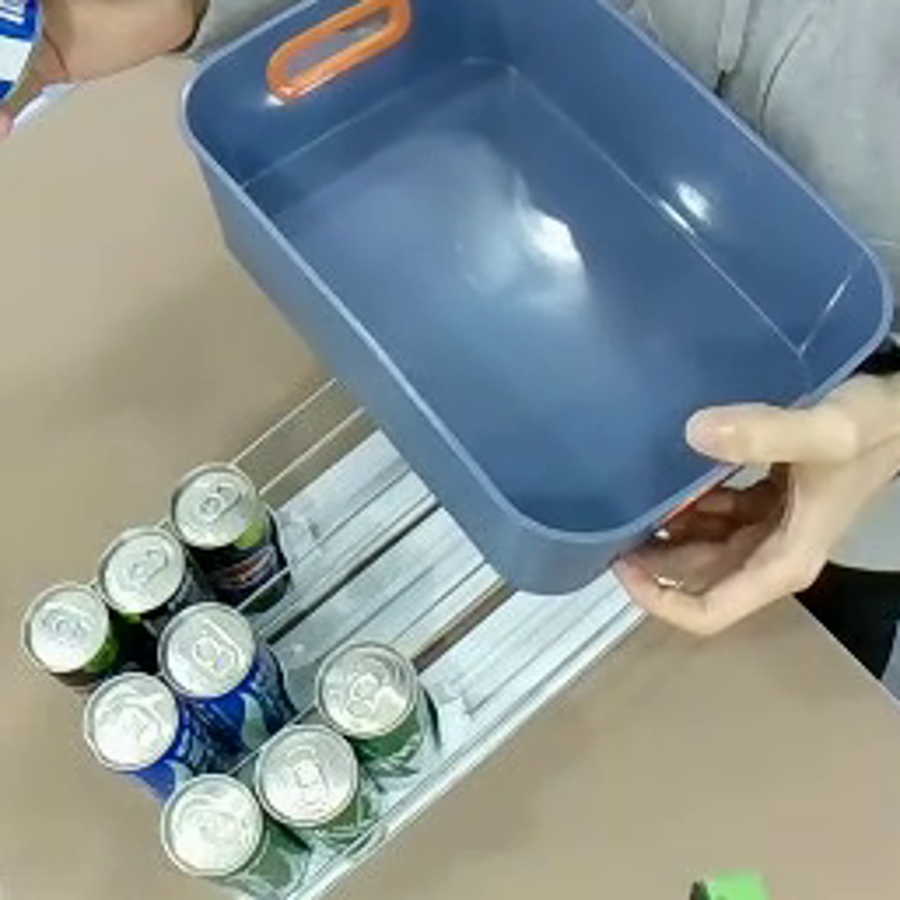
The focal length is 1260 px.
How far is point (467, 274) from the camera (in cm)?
59.1
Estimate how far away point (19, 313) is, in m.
0.93
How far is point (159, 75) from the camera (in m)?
1.00
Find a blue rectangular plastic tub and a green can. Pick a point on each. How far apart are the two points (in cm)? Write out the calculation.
Blue rectangular plastic tub: pixel (537, 246), depth ≈ 59.5 cm
Green can: pixel (372, 695), depth ≈ 62.6 cm
Offset across the image ≈ 23.4 cm
Depth offset = 62.6 - 59.5 = 3.1 cm
Straight-line distance = sqrt(offset across the image^2 + depth offset^2) = sqrt(23.4^2 + 3.1^2) = 23.6 cm
